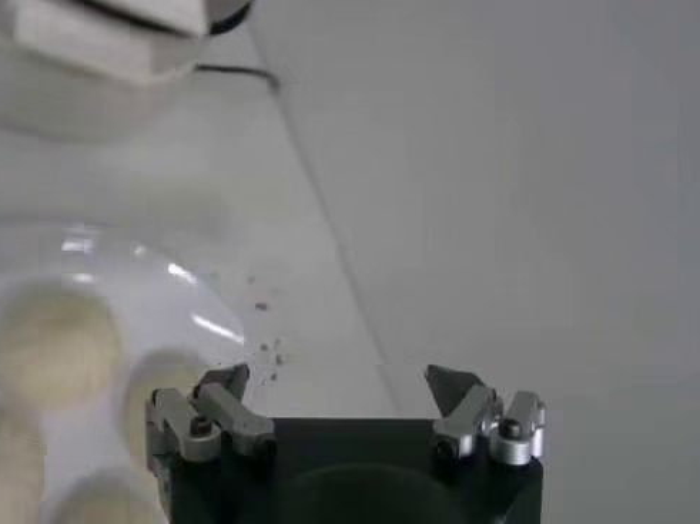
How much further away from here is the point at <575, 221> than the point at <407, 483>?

30.5 centimeters

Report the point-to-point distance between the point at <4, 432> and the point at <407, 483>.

23.9 centimeters

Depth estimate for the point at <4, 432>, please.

24.7 centimeters

